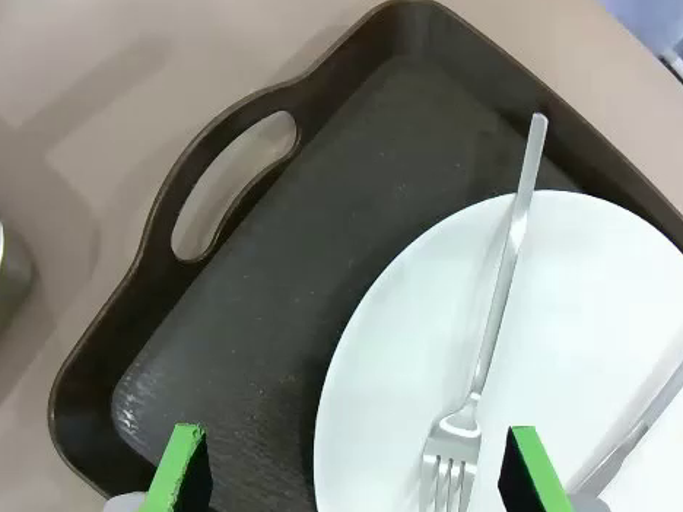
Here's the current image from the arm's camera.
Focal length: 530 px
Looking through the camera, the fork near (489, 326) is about 24.9 centimetres away.
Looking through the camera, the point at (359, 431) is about 23.5 centimetres away.
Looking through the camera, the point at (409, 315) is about 24.8 centimetres away.
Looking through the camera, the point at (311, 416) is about 23.7 centimetres away.
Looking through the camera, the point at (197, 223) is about 24.5 centimetres away.
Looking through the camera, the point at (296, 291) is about 24.6 centimetres away.
